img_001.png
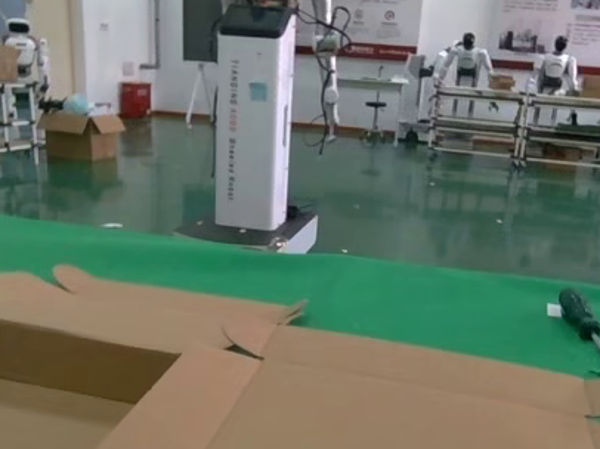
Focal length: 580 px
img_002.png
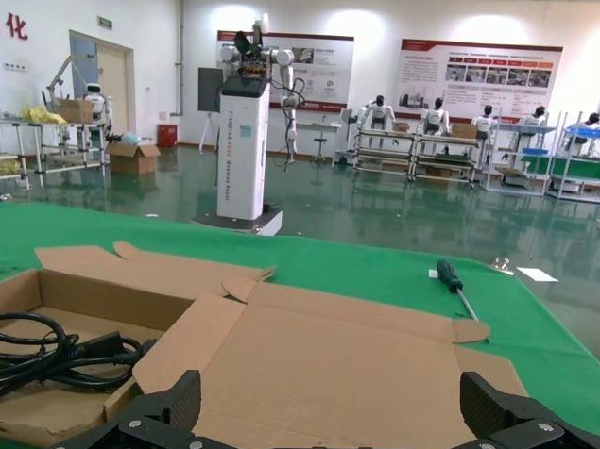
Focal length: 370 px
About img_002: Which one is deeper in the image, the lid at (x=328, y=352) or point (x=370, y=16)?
point (x=370, y=16)
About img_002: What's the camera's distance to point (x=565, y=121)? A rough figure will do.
5.7 meters
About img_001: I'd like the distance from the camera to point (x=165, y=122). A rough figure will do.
7.3 meters
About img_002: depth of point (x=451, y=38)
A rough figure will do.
5.9 meters
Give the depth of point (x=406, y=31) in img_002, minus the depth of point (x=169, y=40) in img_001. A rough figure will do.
-1.1 meters
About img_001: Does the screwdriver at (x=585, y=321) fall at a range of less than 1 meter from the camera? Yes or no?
yes
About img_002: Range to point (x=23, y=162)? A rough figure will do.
4.2 meters
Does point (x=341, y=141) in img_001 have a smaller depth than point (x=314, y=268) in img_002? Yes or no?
no
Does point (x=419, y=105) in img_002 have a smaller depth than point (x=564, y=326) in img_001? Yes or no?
no
